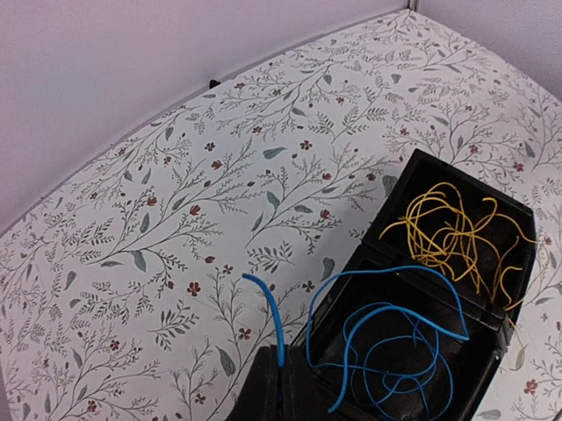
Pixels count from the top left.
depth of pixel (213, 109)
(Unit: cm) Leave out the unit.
47.7
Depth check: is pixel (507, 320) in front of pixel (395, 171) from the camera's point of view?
yes
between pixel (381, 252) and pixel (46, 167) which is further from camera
pixel (46, 167)
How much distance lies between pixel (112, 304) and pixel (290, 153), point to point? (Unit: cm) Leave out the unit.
30.9
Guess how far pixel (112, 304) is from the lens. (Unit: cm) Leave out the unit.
32.7
